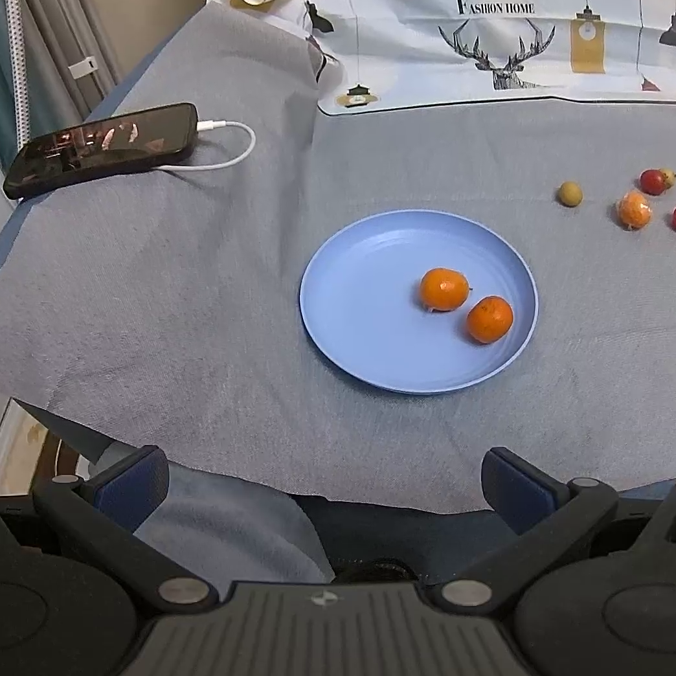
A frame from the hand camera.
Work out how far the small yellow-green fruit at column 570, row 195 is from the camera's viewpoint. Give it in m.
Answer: 0.466 m from the camera.
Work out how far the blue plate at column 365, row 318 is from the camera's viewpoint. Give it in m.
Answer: Its depth is about 0.404 m.
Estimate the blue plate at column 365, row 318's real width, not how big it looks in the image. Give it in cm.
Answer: I'd estimate 19.9 cm.
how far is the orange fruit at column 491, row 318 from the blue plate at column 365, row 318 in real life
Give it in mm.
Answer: Just about 106 mm.
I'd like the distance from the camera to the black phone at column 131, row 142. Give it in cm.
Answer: Looks like 32.9 cm.
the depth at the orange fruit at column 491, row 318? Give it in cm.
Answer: 35.7 cm, roughly.
